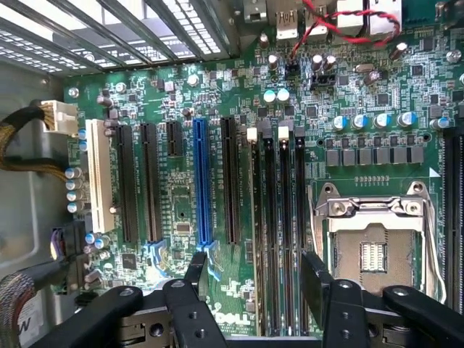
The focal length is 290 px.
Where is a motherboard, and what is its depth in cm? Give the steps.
Position in the image: (254, 159)
Endpoints: (69, 190), (445, 178)
Size in pixels = sqrt((445 - 69)**2 + (190 - 178)**2) = 376 px
Physical size ~ 27.1 cm
Depth = focal length * physical size / size in pixels = 290 * 27.1 / 376 = 20.9 cm
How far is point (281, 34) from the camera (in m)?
0.179
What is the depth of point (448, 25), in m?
0.176
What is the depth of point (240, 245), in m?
0.209
